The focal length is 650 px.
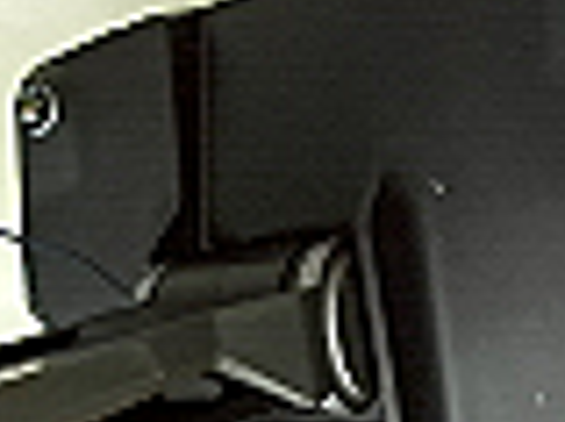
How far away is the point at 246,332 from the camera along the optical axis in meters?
0.376

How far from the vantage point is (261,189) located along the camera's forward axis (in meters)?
0.587

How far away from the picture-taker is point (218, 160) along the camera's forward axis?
620 millimetres

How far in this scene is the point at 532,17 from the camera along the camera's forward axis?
17.09 inches

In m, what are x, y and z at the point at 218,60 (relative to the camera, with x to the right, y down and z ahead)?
(-0.061, -0.146, 0.636)

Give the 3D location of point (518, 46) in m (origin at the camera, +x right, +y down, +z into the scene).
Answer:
(0.162, -0.113, 0.438)

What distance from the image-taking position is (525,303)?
42.7 centimetres

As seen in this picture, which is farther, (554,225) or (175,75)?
(175,75)

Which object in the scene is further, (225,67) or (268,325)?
(225,67)

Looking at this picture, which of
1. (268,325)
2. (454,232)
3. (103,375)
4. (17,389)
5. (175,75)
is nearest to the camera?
(17,389)

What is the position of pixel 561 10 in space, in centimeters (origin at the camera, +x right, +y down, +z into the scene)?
(18.7, -13.4, 42.5)

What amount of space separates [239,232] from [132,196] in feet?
0.377

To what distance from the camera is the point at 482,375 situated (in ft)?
1.433

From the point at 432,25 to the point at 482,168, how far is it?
0.365 feet

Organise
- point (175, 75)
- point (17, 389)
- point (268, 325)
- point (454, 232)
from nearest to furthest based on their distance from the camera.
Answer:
point (17, 389) → point (268, 325) → point (454, 232) → point (175, 75)

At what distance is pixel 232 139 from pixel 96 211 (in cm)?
16.0

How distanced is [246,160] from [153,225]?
10.6 cm

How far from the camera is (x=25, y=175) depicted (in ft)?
2.336

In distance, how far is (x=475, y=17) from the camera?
452 mm

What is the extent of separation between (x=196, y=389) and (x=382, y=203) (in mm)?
188

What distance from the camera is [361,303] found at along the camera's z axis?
442 mm

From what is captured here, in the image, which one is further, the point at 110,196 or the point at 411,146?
the point at 110,196

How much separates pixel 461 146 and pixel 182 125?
274 mm
